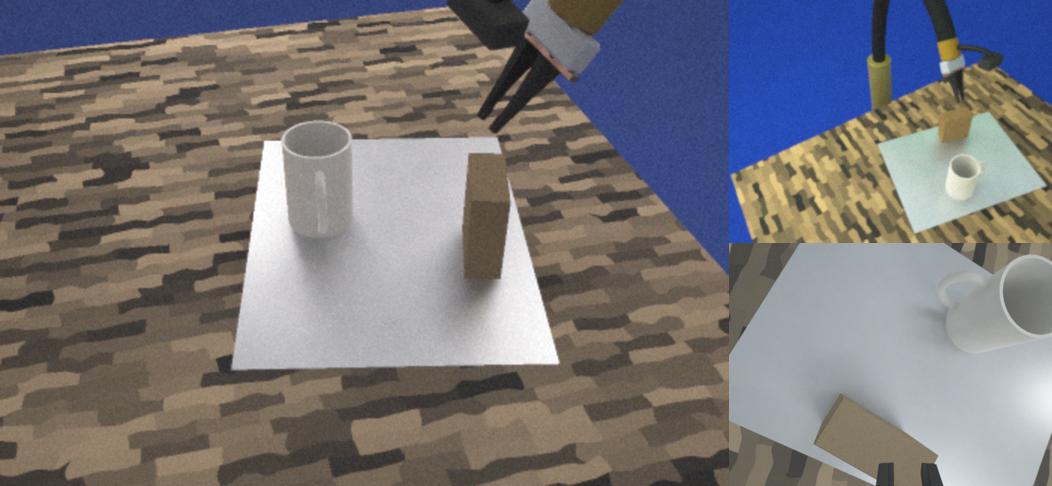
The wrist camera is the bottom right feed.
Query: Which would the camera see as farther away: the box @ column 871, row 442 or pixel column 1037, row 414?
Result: Pixel column 1037, row 414.
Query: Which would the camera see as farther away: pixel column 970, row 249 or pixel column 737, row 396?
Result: Pixel column 970, row 249.
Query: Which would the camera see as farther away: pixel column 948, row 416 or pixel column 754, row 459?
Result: Pixel column 948, row 416.
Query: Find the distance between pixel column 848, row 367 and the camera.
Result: 26.9 cm.
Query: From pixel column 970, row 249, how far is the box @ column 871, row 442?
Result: 27.4 cm.
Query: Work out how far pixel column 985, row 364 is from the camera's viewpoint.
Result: 30.5 cm.
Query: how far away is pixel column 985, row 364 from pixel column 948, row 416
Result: 8.1 cm.
